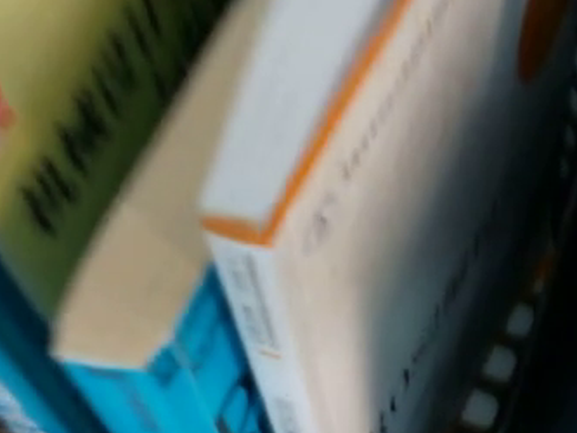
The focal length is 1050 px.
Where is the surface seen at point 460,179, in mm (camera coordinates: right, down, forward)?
(50, -11, 306)

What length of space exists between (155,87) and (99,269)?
80 mm

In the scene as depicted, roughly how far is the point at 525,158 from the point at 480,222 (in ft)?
0.16

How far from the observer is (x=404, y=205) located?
263 mm

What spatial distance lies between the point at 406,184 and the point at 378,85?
45mm

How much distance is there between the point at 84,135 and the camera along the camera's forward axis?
26.2 cm

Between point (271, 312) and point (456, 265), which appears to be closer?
point (271, 312)

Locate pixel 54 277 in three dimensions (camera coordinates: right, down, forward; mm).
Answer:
(-59, 16, 267)

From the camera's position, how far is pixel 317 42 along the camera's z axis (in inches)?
8.11

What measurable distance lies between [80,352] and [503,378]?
0.902ft

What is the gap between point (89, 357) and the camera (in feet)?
0.69

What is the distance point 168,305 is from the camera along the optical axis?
21.3 cm

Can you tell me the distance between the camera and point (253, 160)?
0.635 ft

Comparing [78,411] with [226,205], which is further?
[78,411]

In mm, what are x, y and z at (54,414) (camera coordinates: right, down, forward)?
(-64, 54, 286)

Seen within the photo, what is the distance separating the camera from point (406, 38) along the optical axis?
0.23 meters

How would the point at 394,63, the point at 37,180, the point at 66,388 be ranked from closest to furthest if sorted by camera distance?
1. the point at 394,63
2. the point at 37,180
3. the point at 66,388

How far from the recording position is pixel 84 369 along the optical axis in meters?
0.22

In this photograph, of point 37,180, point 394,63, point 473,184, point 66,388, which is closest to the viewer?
point 394,63

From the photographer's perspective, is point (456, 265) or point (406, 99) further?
point (456, 265)

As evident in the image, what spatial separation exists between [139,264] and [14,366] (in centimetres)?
6.5

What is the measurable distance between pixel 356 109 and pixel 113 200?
9.3 cm

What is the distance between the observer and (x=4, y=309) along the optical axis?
253mm
